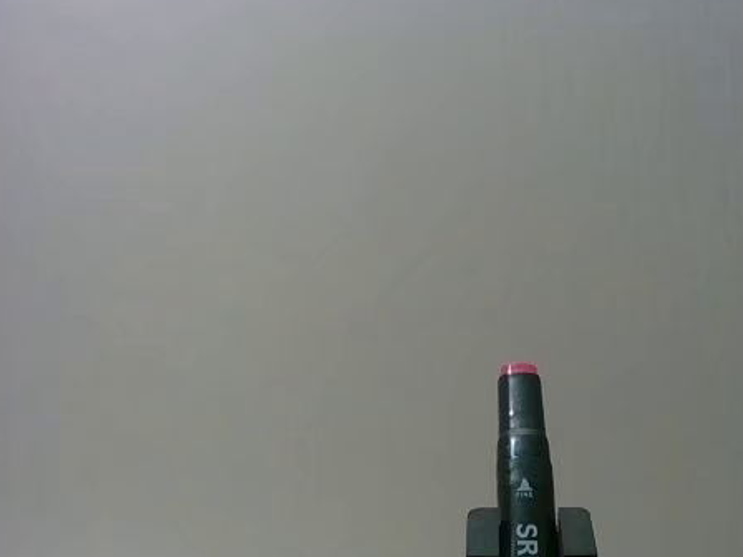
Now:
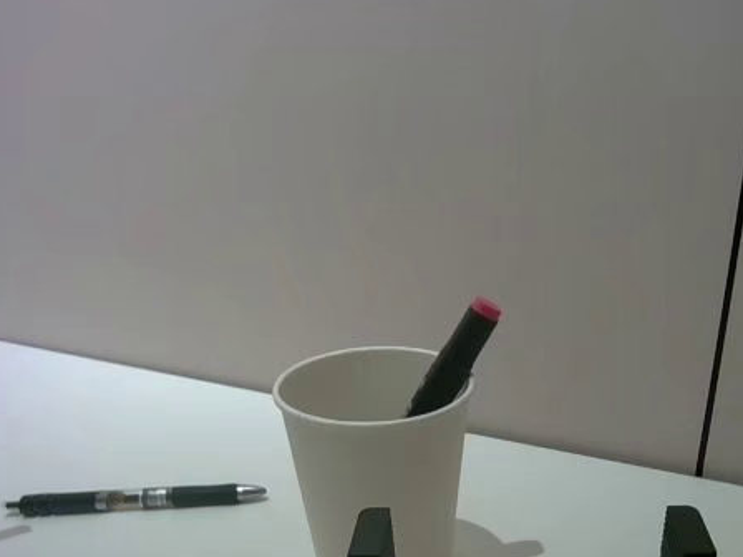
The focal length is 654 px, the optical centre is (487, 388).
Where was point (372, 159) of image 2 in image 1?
[486, 438]
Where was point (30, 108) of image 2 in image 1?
[124, 387]
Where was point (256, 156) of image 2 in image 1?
[349, 434]
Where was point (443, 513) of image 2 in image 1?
out of view
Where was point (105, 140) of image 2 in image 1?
[191, 417]
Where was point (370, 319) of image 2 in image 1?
out of view
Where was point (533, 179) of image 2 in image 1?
[697, 461]
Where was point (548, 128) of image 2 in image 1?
[714, 399]
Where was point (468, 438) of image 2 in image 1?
out of view
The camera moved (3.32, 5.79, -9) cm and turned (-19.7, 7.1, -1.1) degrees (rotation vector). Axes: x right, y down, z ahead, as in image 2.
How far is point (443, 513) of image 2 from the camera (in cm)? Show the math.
Same point in image 1: out of view, so can't triangulate
Estimated depth ≈ 29.6 cm
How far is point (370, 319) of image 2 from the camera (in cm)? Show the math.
Same point in image 1: out of view, so can't triangulate
Estimated depth ≈ 48.9 cm
